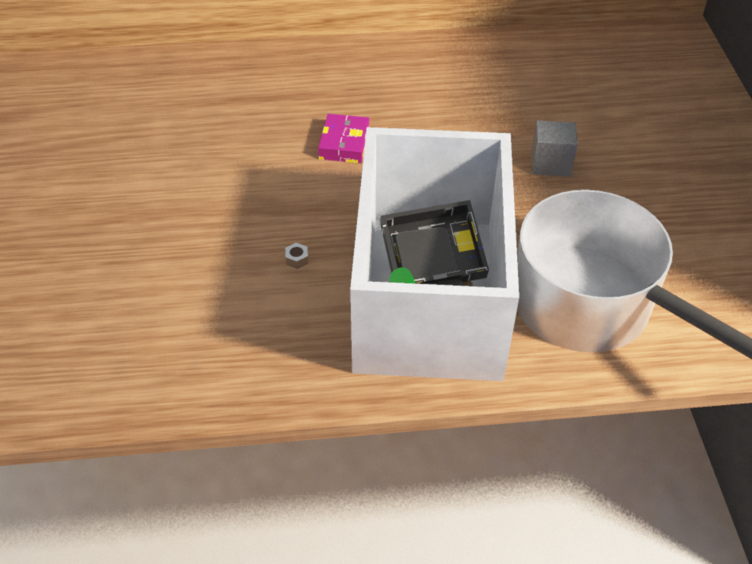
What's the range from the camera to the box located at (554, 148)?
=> About 148 cm.
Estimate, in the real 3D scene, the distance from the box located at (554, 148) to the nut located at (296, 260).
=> About 44 cm.
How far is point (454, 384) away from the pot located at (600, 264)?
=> About 31 cm.
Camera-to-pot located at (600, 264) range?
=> About 139 cm.
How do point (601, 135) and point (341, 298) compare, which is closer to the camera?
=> Point (341, 298).
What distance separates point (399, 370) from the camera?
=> About 125 cm.
